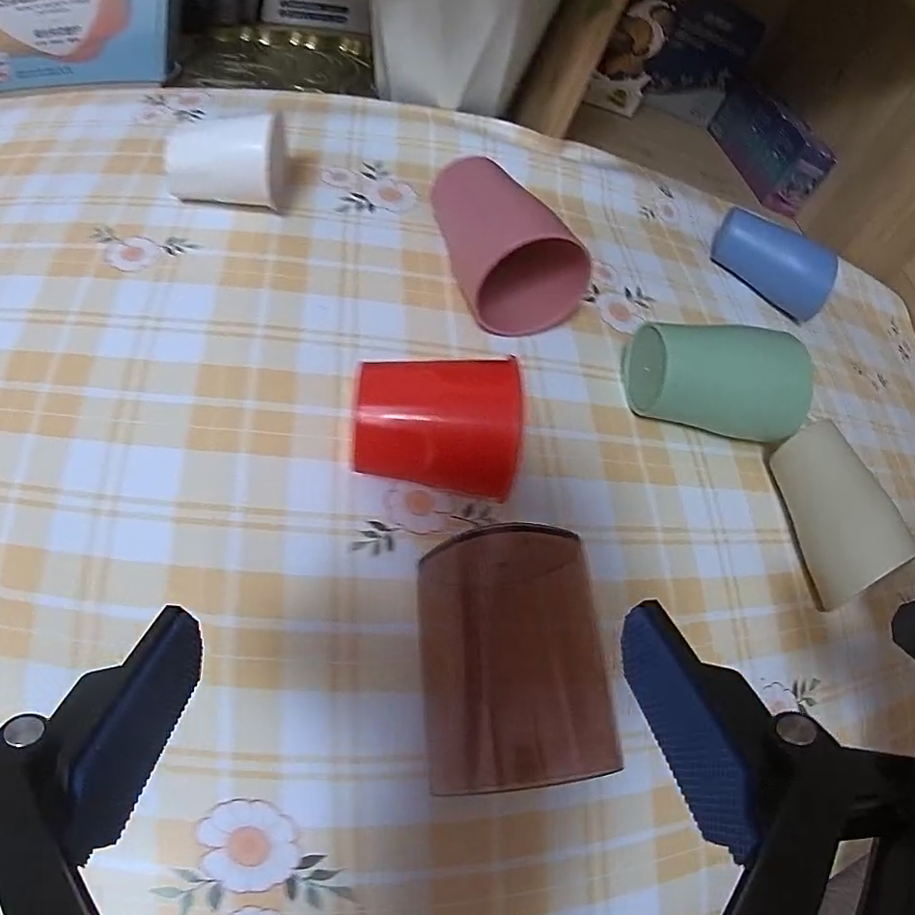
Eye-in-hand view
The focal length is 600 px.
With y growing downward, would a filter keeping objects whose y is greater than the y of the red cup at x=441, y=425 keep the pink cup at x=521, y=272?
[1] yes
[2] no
2
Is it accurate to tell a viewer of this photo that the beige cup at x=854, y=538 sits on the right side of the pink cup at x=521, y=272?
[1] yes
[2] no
1
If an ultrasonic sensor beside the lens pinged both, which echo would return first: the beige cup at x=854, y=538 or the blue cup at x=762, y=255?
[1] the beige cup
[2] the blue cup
1
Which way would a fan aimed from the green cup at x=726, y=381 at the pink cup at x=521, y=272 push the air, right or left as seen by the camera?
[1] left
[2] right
1
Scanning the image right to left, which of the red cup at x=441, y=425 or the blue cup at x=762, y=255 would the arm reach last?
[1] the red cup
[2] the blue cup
1
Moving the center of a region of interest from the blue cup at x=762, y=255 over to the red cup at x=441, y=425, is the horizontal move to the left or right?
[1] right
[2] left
2
